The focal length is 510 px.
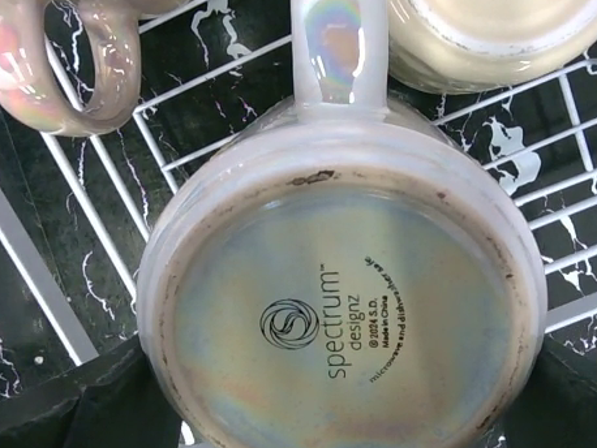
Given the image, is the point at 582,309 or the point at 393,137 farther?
the point at 582,309

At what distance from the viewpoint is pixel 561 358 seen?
97mm

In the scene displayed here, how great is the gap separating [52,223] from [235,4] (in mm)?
148

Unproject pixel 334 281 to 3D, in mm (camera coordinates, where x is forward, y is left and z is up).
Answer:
(95, -7, -11)

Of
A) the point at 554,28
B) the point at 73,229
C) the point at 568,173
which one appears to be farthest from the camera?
the point at 73,229

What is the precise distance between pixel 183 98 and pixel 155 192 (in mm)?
50

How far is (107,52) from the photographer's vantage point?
0.217 metres

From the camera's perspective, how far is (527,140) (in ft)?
0.834

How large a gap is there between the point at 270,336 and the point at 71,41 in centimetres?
22.4

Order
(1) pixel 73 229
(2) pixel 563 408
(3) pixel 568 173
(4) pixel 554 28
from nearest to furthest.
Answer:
(2) pixel 563 408 < (4) pixel 554 28 < (3) pixel 568 173 < (1) pixel 73 229

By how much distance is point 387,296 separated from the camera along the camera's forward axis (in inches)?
3.74

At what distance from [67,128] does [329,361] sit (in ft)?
0.420

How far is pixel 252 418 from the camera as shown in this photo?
0.105m

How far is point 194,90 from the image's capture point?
26.4 cm

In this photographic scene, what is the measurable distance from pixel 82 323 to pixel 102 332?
0.012m

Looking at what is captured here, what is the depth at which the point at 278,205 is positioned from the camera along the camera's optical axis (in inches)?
3.59

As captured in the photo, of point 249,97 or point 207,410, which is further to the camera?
point 249,97

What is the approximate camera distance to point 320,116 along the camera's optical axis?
10.6 centimetres

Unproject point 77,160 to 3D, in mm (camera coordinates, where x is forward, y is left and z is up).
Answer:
(276, 113, 32)

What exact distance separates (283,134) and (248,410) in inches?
2.21

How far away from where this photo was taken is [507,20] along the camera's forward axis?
0.145m

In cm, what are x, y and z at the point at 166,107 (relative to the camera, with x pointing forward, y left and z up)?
(26.7, 6.5, 5.8)
